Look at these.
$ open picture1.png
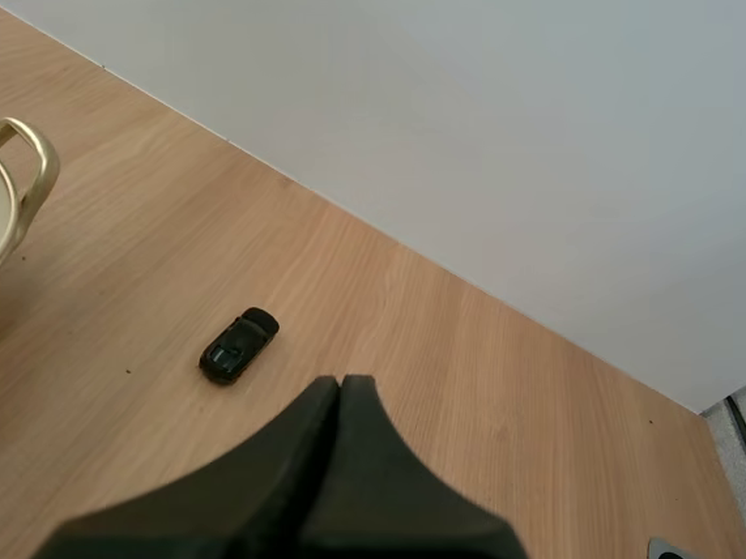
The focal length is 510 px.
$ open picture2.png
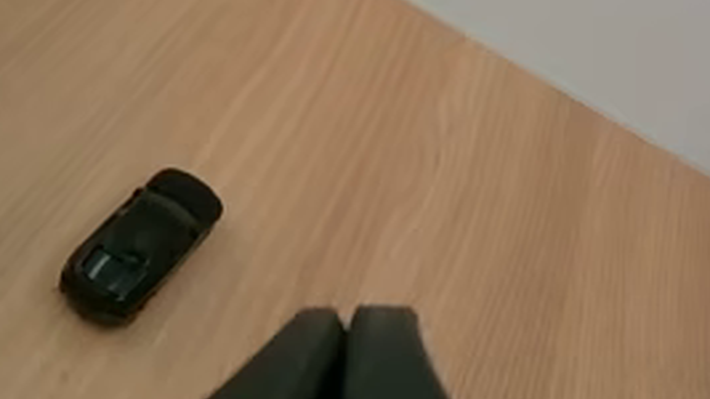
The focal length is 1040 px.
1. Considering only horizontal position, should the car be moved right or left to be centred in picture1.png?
right
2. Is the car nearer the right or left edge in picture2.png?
left
